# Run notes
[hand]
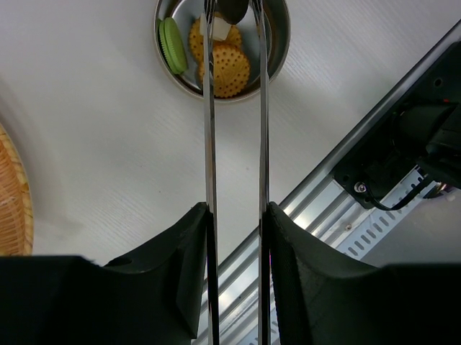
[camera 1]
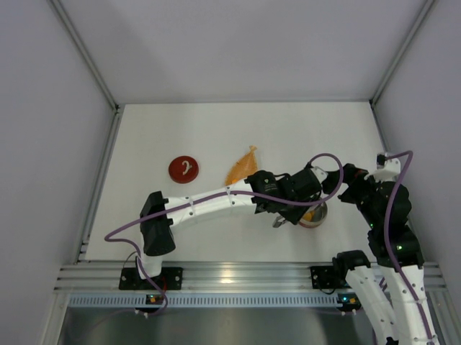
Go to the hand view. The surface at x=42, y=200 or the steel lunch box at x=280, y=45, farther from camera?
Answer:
The surface at x=42, y=200
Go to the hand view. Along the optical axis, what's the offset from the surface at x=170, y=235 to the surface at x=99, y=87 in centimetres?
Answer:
17.2 cm
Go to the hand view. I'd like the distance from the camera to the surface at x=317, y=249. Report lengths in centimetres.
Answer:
8.6 cm
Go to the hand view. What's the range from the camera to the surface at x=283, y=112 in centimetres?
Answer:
29.8 cm
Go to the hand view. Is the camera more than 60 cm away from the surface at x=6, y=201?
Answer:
Nope
